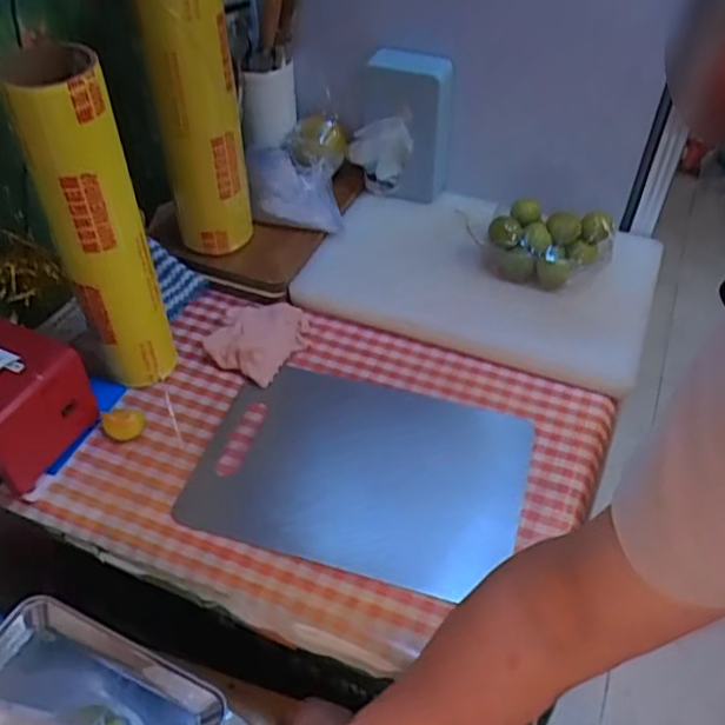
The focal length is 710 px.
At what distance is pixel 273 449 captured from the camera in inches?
31.20

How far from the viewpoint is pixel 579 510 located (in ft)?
2.417

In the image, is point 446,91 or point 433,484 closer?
point 433,484

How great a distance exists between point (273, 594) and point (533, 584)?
0.967 feet

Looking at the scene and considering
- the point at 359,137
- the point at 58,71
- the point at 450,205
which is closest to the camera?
the point at 58,71

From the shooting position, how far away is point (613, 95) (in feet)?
3.798

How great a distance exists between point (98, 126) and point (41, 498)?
0.383 meters

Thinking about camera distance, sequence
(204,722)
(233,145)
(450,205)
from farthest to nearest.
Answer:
1. (450,205)
2. (233,145)
3. (204,722)

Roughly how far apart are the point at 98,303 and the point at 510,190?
677mm

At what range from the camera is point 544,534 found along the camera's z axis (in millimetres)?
705

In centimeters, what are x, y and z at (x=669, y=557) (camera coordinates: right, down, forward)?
(14.5, 9.2, 33.5)

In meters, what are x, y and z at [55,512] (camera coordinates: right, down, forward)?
(-0.319, 0.156, 0.739)

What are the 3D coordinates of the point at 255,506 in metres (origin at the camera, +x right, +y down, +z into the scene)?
(-0.110, 0.149, 0.733)

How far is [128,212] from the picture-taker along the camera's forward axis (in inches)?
28.15

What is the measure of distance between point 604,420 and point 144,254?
21.67 inches

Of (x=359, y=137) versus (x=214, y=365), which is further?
(x=359, y=137)

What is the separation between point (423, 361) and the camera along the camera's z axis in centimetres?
88.9

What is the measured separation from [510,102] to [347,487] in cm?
63.0

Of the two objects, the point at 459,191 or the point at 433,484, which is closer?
the point at 433,484

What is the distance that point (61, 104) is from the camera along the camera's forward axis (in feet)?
1.960

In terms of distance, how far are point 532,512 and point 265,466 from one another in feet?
0.934

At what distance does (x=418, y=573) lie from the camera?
2.266ft

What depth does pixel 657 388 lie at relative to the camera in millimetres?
1955
